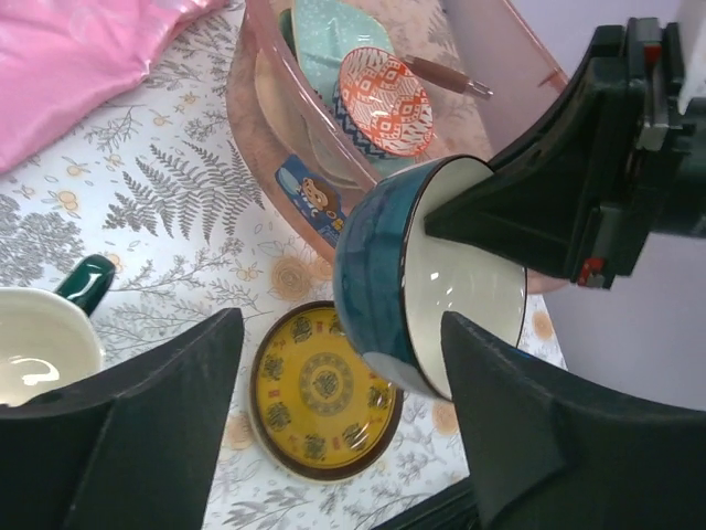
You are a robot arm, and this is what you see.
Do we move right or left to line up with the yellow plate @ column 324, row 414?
Left
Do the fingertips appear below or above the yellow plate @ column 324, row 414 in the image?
Above
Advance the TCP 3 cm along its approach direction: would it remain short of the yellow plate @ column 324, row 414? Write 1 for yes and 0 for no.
1
